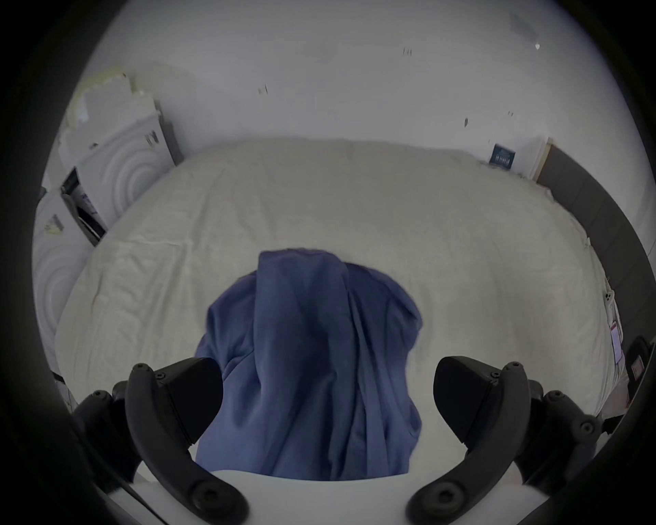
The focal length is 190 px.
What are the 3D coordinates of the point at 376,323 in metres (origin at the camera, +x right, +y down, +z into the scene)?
(0.053, 0.068, 0.207)

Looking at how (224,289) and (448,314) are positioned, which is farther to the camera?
(224,289)

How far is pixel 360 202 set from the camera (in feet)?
1.28

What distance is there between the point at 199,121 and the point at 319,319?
1207mm

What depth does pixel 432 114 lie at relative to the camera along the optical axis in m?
0.64

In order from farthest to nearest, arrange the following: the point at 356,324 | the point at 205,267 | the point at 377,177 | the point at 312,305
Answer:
the point at 377,177 > the point at 205,267 > the point at 312,305 > the point at 356,324

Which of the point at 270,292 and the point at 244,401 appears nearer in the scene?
the point at 244,401

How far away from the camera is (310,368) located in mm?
180

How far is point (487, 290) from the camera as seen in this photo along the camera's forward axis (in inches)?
9.97

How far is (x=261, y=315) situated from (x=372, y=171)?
46.9 cm

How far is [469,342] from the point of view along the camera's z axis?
207mm

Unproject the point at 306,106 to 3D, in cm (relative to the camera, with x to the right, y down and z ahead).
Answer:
(-10.1, -71.8, 69.5)

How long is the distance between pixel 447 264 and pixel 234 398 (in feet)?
1.14

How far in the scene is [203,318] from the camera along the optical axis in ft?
0.77

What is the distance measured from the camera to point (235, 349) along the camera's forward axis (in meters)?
0.18

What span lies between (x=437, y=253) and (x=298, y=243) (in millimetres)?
238

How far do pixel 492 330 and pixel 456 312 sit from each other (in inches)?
2.84

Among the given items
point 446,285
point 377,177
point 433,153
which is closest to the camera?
point 446,285

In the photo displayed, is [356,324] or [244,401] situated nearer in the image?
[244,401]

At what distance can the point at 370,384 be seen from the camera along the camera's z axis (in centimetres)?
16.5

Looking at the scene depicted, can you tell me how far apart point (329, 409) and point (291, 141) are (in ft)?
2.83

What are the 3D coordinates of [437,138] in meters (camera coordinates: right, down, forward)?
(0.536, -0.614, 0.725)

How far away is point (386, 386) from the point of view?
0.16m
